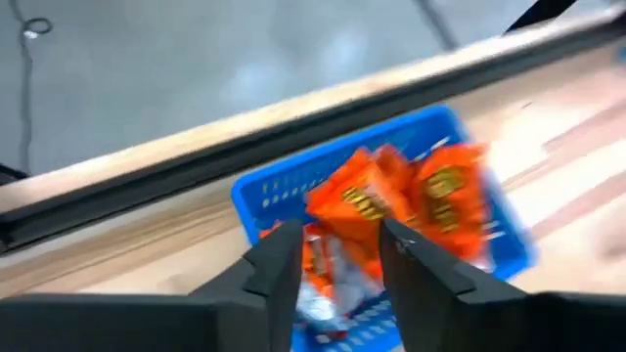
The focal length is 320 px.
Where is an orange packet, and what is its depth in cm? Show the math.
Location: (448, 204)
Edge pixels: (412, 206), (484, 200)
Size in pixels = sqrt((484 - 412)^2 + (206 - 200)^2) = 72 px
Real size ≈ 4.2 cm
Depth = focal length * real size / size in pixels = 320 * 4.2 / 72 = 18.7 cm
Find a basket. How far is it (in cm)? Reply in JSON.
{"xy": [270, 190], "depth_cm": 18.9}
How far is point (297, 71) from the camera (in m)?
1.283
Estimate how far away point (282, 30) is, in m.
1.337
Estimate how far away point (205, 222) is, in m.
0.219
